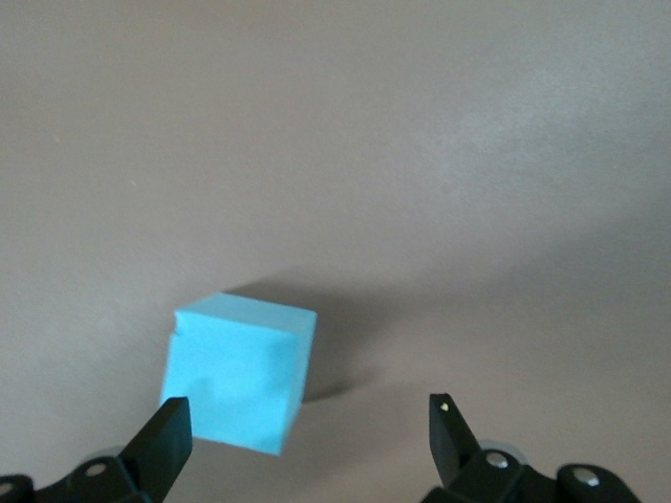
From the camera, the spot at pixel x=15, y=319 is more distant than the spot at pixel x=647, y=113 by 0.037 meters.
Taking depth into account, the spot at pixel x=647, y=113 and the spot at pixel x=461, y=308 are 0.150 meters apart.
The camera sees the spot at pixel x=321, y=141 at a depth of 0.241 meters.
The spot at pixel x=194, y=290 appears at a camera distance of 0.251 meters.
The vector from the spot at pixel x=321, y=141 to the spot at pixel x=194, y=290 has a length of 0.120 meters.
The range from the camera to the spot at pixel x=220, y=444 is 0.253 meters.
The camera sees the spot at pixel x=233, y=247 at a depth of 0.248 meters.
